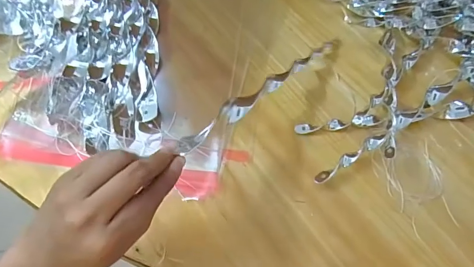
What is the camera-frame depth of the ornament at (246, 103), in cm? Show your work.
Edges: (180, 153), (331, 40)
Actual size across the view ≈ 19.5 cm
Apparent size = √((331 − 180)² + (153 − 40)²) = 189 px
Focal length ≈ 360 px
Depth = focal length × actual size / apparent size = 360 × 19.5 / 189 = 37.1 cm
